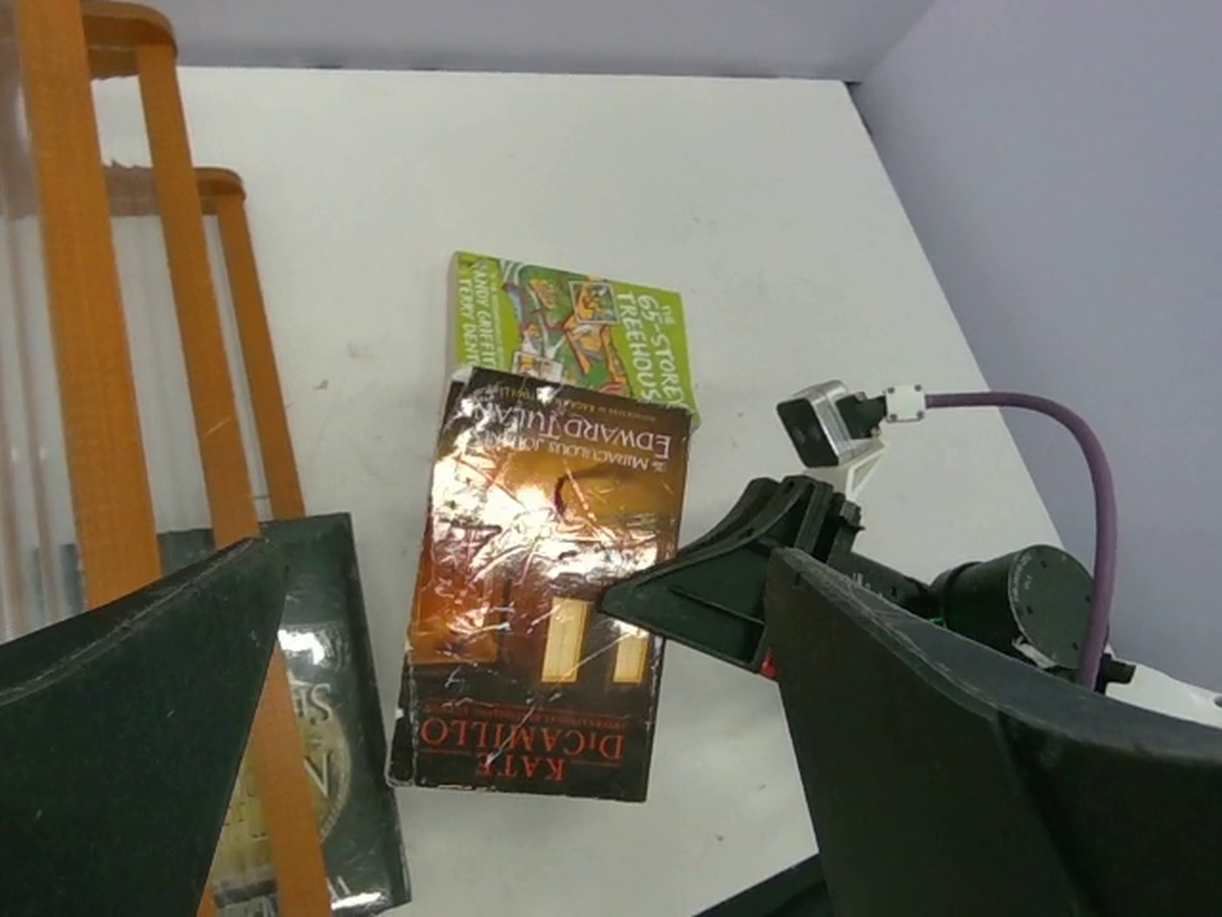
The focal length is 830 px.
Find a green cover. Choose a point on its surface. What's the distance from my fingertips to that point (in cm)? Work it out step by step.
Where the fingertips would meet: at (520, 563), depth ≈ 14.9 cm
Green cover: at (562, 325), depth ≈ 64.5 cm
Forward = object depth - fingertip depth = 64.5 - 14.9 = 49.6 cm
Right of the fingertips ≈ 1.5 cm
Down from the fingertips ≈ -12.8 cm
Straight-line distance = √(forward² + right² + down²) = √(49.6² + 1.5² + (-12.8)²) = 51.2 cm
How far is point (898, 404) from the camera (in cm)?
41.3
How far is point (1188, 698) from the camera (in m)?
0.399
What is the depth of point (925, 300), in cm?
84.7
